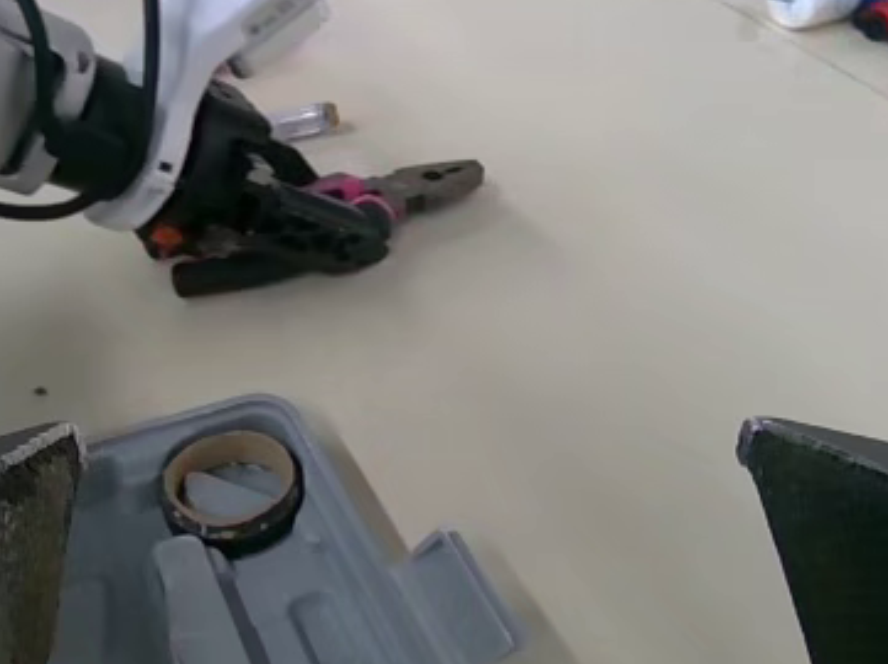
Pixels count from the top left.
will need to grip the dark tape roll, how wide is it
To grasp the dark tape roll, the gripper must open about 0.042 m.
